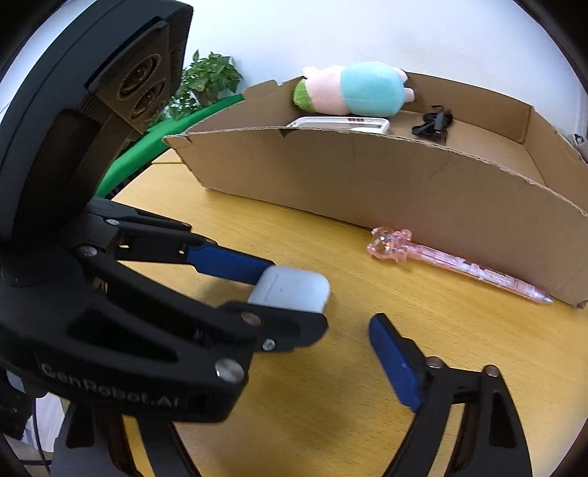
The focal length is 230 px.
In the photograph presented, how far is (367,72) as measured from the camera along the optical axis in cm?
22.9

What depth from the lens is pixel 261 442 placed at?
0.086m

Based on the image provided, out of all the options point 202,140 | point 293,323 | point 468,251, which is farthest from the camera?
point 202,140

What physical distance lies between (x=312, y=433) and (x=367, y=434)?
0.028 meters

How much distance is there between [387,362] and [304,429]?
5.6cm

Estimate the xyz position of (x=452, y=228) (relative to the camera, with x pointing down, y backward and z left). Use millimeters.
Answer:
(-13, -107, -96)

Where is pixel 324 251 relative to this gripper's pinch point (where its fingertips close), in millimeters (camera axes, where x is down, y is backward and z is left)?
(-36, -29, -23)

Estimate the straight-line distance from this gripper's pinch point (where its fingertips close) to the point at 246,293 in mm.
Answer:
38

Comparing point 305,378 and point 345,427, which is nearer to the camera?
point 345,427

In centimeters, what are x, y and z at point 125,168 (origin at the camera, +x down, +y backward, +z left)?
(-34.2, -69.8, 67.9)

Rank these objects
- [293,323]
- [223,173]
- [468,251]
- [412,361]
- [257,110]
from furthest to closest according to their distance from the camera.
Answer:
[257,110]
[223,173]
[468,251]
[293,323]
[412,361]

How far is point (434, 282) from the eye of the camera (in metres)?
0.120

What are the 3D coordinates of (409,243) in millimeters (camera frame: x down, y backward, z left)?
(-5, -131, -77)

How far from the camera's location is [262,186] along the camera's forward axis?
0.619ft

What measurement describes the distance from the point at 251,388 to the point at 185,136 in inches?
8.31

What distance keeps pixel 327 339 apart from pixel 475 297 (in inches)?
3.94

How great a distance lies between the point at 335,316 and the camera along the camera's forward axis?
126mm

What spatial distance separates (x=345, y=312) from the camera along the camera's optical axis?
0.412 feet

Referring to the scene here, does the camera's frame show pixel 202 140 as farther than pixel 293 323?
Yes

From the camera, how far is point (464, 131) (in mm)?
228

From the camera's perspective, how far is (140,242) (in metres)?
0.099

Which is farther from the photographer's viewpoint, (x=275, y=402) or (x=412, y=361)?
(x=275, y=402)

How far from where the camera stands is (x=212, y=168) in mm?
206

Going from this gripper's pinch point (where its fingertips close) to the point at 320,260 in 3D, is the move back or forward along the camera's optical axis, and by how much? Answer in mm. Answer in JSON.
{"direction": "forward", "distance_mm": 25}

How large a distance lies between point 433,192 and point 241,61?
123.5cm

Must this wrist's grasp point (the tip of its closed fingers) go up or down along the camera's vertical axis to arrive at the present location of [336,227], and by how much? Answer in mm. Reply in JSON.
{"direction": "up", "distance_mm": 55}

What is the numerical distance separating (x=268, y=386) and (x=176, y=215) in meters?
0.222
